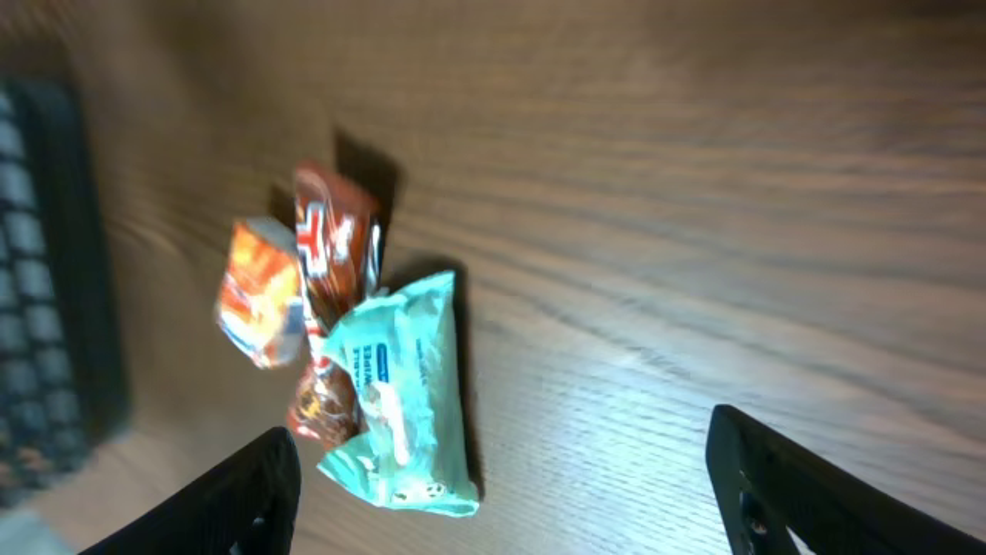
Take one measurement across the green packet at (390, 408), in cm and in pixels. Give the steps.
Physical size ≈ 10.2 cm
Opposite edges: (378, 297), (401, 509)
Size in the image = √((401 − 378)² + (509 − 297)²) = 213 px
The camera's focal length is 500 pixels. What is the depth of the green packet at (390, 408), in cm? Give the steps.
Distance from the camera = focal length × physical size / size in the image = 500 × 10.2 / 213 = 23.9 cm
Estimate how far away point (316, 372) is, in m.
0.264
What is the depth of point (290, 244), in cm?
26.8
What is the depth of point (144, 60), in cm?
33.4
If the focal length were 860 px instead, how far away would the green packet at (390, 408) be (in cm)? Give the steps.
Distance from the camera = focal length × physical size / size in the image = 860 × 10.2 / 213 = 41.2 cm
